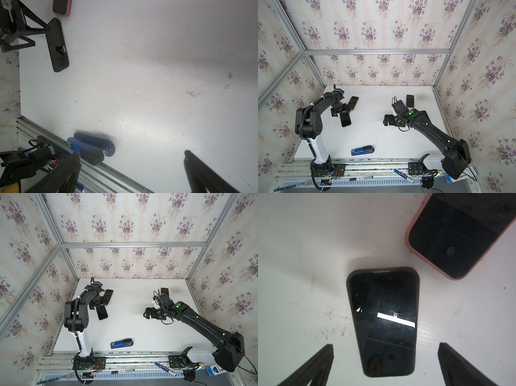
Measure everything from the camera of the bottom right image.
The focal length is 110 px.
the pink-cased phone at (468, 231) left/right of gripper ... right
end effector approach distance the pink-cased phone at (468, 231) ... 4.5cm
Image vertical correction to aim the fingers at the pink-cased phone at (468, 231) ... up
